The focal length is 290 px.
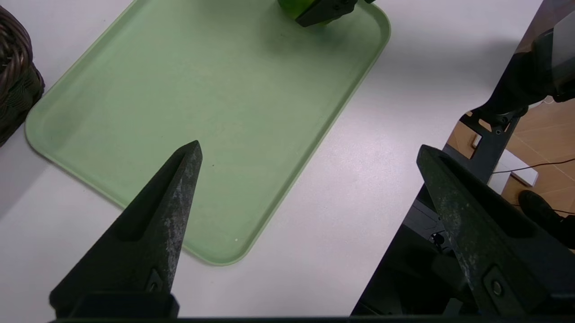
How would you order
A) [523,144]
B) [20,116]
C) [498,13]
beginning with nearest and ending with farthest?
[20,116]
[498,13]
[523,144]

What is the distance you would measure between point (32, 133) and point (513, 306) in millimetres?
403

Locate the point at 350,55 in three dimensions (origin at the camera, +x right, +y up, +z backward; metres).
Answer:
(0.083, 0.141, -0.376)

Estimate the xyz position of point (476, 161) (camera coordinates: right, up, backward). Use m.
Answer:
(0.336, 0.004, -0.509)

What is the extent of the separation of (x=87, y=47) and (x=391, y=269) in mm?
493

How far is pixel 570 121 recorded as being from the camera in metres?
1.291

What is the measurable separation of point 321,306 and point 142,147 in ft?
0.887

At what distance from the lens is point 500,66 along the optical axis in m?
0.413

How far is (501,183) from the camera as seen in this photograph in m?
1.211

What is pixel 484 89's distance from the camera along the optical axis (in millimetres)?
404

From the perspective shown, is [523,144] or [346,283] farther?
[523,144]

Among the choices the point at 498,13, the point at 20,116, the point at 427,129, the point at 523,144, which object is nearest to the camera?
the point at 20,116

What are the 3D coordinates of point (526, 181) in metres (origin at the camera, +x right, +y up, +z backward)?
(1.024, -0.077, -1.225)

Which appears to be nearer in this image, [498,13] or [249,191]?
[249,191]

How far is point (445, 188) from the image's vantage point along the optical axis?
0.336 feet

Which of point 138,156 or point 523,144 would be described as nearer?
point 138,156

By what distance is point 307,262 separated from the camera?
335 millimetres

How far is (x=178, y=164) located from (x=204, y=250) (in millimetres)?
238

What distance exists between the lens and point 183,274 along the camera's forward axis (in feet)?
1.021

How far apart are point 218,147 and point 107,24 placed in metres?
0.194

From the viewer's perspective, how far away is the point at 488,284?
0.264 feet

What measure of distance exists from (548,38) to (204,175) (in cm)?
50.1

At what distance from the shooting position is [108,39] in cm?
32.7
